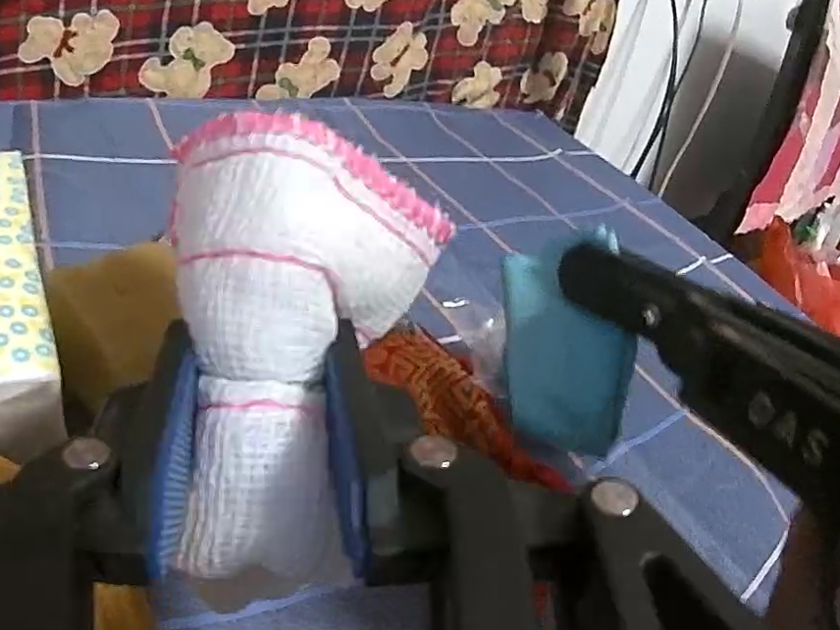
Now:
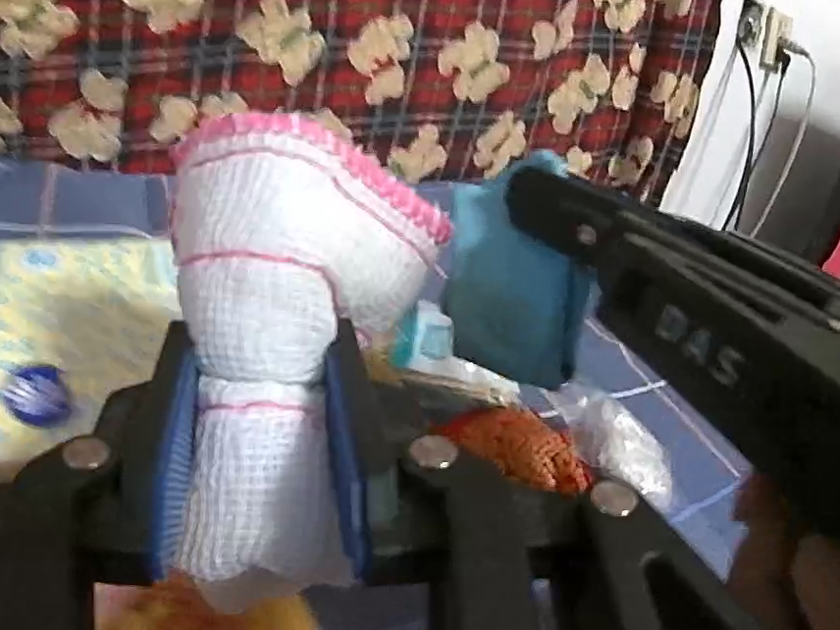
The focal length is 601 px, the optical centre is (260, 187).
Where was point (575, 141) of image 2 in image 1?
[482, 55]
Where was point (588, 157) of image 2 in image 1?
[497, 72]
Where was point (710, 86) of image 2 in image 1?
[629, 4]
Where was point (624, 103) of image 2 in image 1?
[535, 16]
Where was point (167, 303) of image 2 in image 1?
out of view
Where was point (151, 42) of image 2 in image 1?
out of view
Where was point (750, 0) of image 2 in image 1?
out of view
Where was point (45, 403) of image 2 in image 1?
out of view
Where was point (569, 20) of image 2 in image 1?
out of view
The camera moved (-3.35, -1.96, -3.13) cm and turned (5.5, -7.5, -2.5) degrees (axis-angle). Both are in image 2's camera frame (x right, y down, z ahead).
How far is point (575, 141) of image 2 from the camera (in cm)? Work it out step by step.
Match in image 1: (482, 55)
Lens distortion: too large to triangulate
Estimated depth ≈ 58.3 cm
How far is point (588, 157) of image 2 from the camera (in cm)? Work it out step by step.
Match in image 1: (497, 72)
Lens distortion: too large to triangulate
Estimated depth ≈ 59.6 cm
